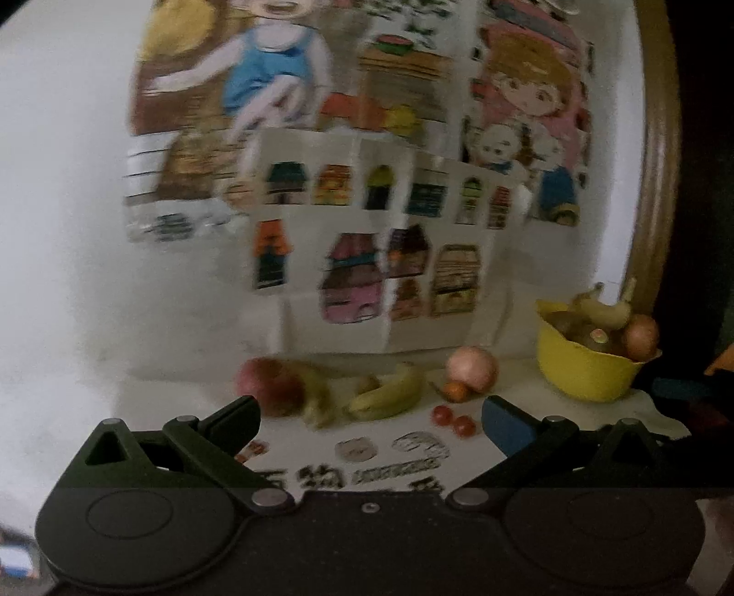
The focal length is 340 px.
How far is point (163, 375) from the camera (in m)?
0.384
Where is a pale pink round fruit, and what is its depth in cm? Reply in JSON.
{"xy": [470, 365], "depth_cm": 41.9}
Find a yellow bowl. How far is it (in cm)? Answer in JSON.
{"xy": [587, 375], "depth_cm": 39.0}
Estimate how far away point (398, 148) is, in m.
0.364
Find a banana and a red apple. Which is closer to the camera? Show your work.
Banana: pixel (401, 392), depth ≈ 38.9 cm
Red apple: pixel (266, 379), depth ≈ 34.2 cm
Comparison: 34.2 < 38.9
Closer to the camera: red apple
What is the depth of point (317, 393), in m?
0.370
